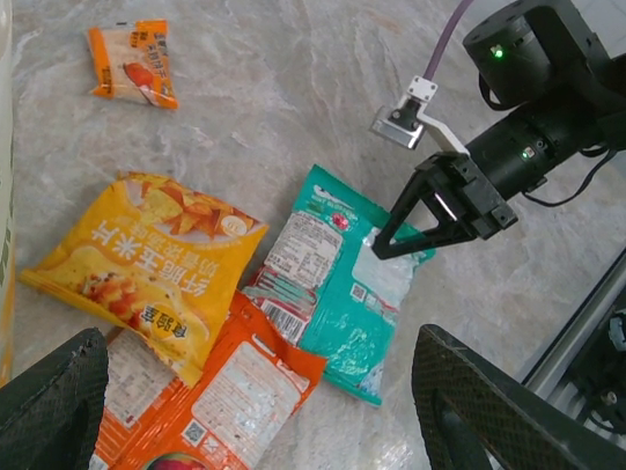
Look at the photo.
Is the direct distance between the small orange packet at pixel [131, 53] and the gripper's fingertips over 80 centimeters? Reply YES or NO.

NO

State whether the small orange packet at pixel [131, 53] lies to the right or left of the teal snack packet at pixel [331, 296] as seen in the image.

Left

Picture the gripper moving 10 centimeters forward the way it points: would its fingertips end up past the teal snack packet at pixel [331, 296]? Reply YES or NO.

NO

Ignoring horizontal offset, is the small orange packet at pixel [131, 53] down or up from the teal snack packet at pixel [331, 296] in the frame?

Up

